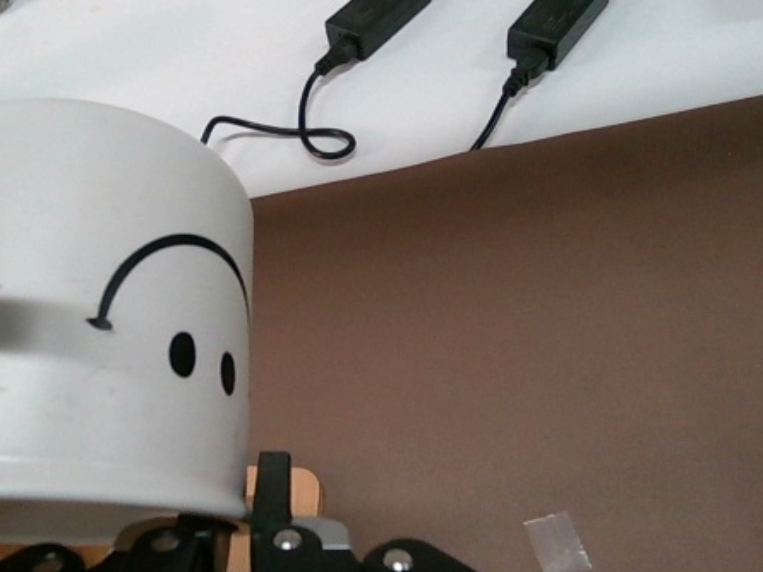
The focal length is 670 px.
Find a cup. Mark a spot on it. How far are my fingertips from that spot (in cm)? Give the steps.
Where the fingertips would meet: at (245, 492), depth: about 16.4 cm
Cup: at (47, 381), depth: about 10.8 cm
Forward = object depth - fingertip depth = 10.8 - 16.4 = -5.6 cm
Right of the fingertips: about -2.9 cm
Down from the fingertips: about -4.0 cm
Straight-line distance = sqrt(forward^2 + right^2 + down^2) = sqrt((-5.6)^2 + (-2.9)^2 + (-4.0)^2) = 7.5 cm
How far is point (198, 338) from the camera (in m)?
0.128
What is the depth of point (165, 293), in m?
0.127
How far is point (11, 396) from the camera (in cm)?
10.5
